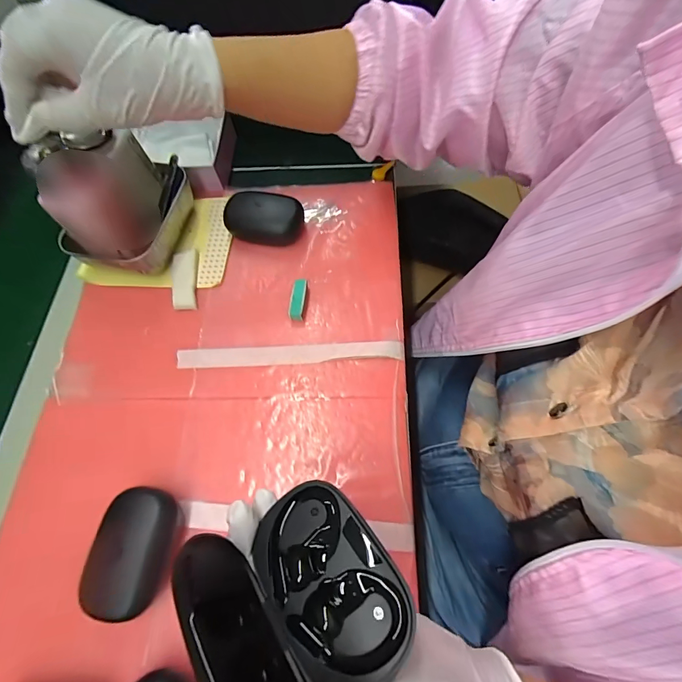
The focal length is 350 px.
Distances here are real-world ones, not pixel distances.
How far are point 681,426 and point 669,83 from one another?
0.482 ft

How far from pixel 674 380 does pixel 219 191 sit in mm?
453

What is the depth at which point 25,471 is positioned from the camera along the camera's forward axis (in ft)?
1.027

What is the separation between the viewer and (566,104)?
0.213 metres

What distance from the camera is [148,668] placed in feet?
0.819

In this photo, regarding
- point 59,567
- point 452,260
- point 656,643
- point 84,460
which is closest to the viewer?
point 656,643

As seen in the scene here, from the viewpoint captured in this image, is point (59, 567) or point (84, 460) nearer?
point (59, 567)

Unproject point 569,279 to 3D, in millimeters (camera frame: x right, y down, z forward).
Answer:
(134, -36, 208)

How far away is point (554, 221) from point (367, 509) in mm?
247

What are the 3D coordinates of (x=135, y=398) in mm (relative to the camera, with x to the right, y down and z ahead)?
(-196, 55, 337)

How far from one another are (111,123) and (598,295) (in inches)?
12.83

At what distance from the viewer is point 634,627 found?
159mm

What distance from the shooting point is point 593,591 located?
176 millimetres

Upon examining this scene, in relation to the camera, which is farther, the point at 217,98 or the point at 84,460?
the point at 84,460

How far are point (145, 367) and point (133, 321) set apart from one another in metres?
0.055

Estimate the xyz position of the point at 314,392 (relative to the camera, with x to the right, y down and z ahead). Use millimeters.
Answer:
(-25, 48, 331)

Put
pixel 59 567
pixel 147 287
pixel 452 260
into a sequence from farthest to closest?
1. pixel 452 260
2. pixel 147 287
3. pixel 59 567

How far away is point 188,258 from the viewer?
1.273 ft

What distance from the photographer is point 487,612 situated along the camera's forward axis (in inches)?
13.47

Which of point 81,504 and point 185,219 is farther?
point 185,219

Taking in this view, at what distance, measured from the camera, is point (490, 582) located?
33.6cm

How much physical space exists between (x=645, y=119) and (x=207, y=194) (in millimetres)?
415

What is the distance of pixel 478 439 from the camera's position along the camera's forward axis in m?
0.271
